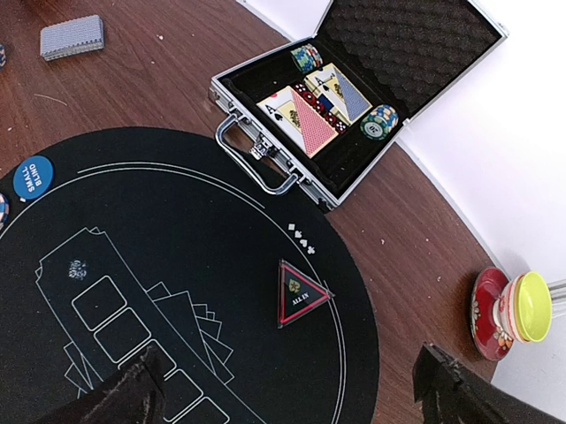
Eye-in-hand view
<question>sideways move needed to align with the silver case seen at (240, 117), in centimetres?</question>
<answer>5.3 cm to the left</answer>
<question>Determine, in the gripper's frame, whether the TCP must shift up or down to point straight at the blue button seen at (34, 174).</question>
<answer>Up</answer>
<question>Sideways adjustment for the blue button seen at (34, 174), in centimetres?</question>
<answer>25.9 cm to the left</answer>
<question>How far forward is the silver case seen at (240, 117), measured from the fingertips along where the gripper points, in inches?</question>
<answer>10.5 in</answer>
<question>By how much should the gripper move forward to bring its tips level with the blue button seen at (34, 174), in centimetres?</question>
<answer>15.9 cm</answer>
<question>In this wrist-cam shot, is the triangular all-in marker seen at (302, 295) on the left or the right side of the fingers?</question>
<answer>Right</answer>
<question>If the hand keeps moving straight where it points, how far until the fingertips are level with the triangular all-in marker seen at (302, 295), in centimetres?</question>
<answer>17.5 cm</answer>
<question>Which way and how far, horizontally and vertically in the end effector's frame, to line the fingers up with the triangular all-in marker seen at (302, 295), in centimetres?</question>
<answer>1.3 cm to the right / 11.2 cm down</answer>
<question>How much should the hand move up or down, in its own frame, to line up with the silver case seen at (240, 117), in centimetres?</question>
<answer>5.3 cm up</answer>
